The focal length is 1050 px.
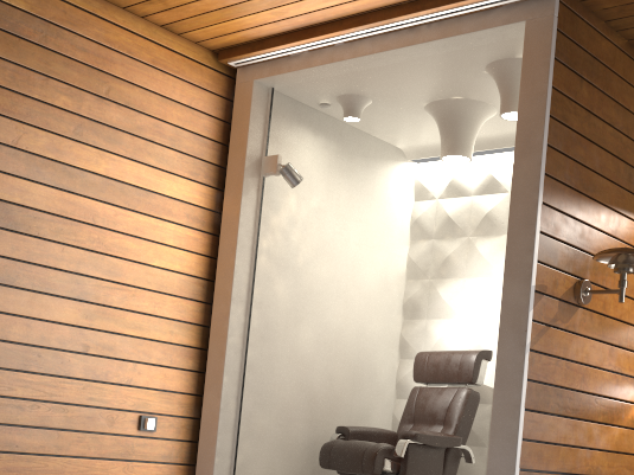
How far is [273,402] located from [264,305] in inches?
22.9

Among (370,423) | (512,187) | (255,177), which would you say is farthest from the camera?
(370,423)

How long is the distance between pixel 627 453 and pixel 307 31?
280 cm

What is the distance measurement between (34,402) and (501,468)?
7.47 ft

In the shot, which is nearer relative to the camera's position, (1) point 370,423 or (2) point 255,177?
(2) point 255,177

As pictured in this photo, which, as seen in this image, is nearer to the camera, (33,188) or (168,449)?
(33,188)

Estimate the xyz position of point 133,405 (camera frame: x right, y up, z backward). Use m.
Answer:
(-0.99, -0.90, -5.57)

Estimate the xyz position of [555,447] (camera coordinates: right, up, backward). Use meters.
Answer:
(1.11, -0.98, -4.89)

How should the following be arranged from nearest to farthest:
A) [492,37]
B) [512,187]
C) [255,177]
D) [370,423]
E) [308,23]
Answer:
[512,187] → [492,37] → [308,23] → [255,177] → [370,423]

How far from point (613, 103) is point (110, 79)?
101 inches

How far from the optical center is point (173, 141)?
5.92m

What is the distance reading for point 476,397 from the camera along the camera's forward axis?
20.4ft

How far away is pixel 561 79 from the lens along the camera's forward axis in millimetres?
5032

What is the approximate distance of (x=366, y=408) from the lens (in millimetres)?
6862

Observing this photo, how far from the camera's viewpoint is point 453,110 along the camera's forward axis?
6263 mm

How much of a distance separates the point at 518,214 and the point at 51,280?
229 cm

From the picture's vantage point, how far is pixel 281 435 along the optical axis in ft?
20.4

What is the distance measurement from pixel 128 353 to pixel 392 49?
2.10 m

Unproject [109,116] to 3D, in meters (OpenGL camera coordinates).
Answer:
(-1.09, 0.63, -5.58)

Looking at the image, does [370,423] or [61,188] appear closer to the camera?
[61,188]

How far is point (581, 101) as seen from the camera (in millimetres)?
5186

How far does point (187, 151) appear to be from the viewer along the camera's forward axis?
6.00m

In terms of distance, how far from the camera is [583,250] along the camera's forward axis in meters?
5.18
